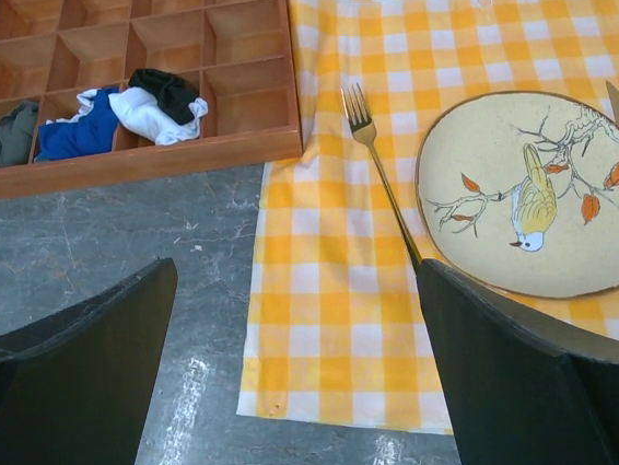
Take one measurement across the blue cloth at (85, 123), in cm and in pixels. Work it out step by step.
Actual size ≈ 7.7 cm
Edges: (38, 131), (117, 118)
Size in the image = √((117 − 38)² + (131 − 118)²) = 80 px
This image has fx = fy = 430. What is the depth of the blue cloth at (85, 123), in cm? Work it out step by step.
Distance from the camera = focal length × actual size / size in the image = 430 × 7.7 / 80 = 41.4 cm
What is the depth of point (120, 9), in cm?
53.4
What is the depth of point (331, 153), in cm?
41.2
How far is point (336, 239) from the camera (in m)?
0.383
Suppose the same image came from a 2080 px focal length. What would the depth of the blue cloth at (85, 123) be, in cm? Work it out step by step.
Distance from the camera = focal length × actual size / size in the image = 2080 × 7.7 / 80 = 200.2 cm
